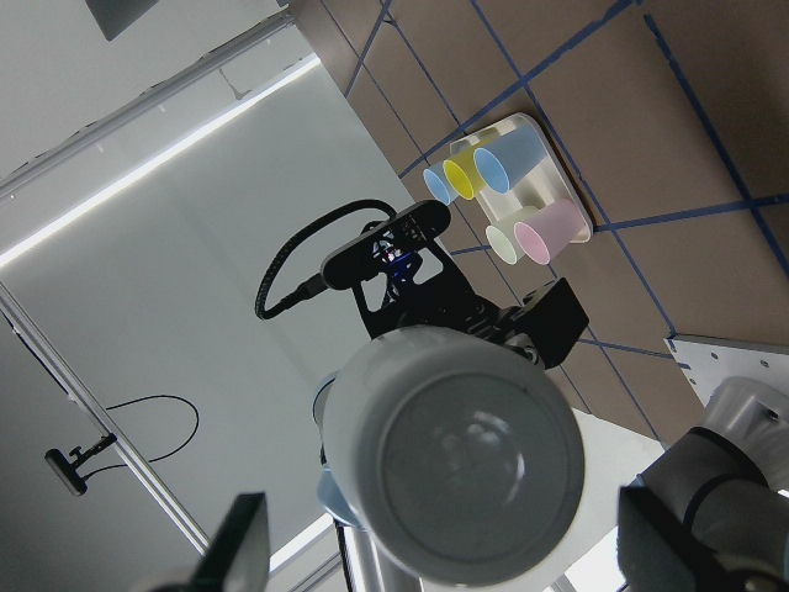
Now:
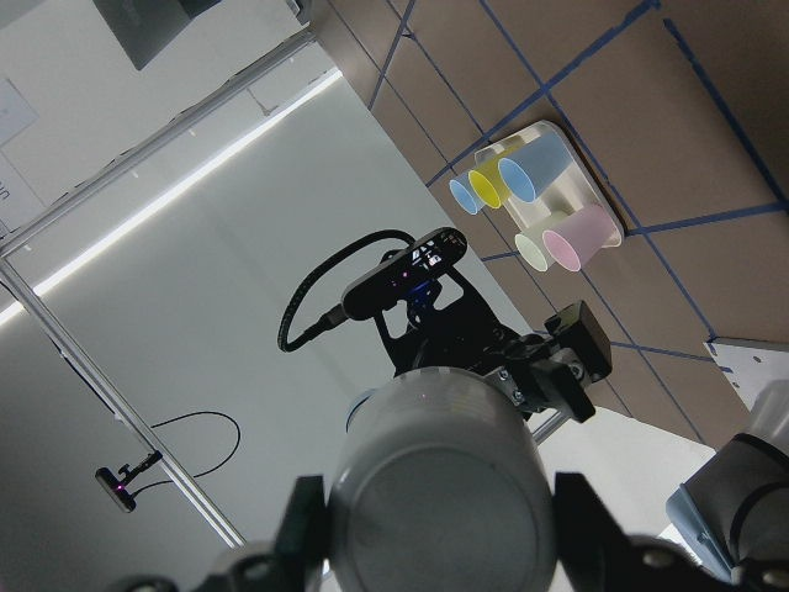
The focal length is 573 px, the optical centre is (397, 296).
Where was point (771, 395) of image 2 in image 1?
[726, 390]
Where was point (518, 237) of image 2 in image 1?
[489, 229]
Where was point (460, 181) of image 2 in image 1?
[434, 171]
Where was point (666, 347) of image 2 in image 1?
[627, 343]
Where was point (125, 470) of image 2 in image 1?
[76, 452]
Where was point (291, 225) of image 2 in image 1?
[259, 211]
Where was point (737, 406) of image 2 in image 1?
[693, 402]
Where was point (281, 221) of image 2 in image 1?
[249, 207]
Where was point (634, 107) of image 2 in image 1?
[610, 103]
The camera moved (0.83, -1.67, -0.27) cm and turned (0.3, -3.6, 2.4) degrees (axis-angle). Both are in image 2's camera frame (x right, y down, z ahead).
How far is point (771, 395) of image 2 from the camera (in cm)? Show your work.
Match in image 1: (726, 390)
Lens distortion: small
With the camera's turn undone = (726, 390) rotated by (-0.3, 3.6, -2.4) degrees = (780, 382)
Shift in y = 382 - 395 = -13 px
Pixels from centre = 382 - 296 = 86 px
Depth = (focal length * move down - pixels from centre * move ahead) / shift = (573 * (-1.67) - 86 * (-0.27)) / (-13) = (-956.91 - (-23.22)) / (-13) = -933.69 / (-13) = 71.8 cm
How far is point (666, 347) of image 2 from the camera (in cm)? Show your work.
Match in image 1: (627, 343)
Lens distortion: small
With the camera's turn undone = (627, 343) rotated by (-0.3, 3.6, -2.4) degrees = (672, 337)
Shift in y = 337 - 347 = -10 px
Pixels from centre = 337 - 296 = 41 px
Depth = (focal length * move down - pixels from centre * move ahead) / shift = (573 * (-1.67) - 41 * (-0.27)) / (-10) = (-956.91 - (-11.07)) / (-10) = -945.84 / (-10) = 94.6 cm
